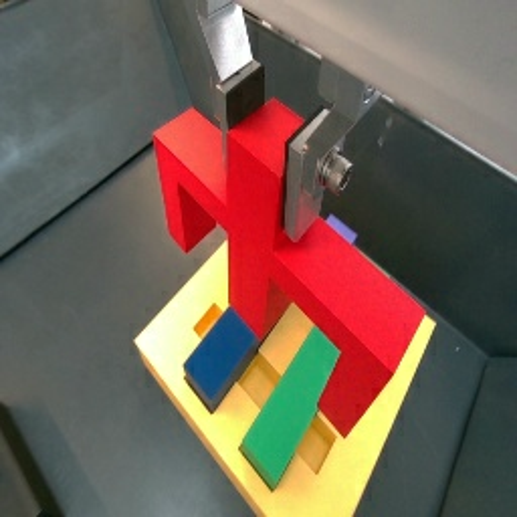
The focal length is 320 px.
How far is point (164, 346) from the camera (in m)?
0.320
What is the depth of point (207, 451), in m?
0.327
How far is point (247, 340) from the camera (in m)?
0.298
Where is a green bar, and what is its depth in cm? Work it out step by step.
Position in the image: (271, 441)
Edge pixels: (272, 396), (312, 418)
Size in pixels = sqrt((312 - 272)**2 + (418 - 396)**2) = 46 px
Real size ~ 3.7 cm
Distance from the camera = focal length * real size / size in pixels = 320 * 3.7 / 46 = 25.7 cm
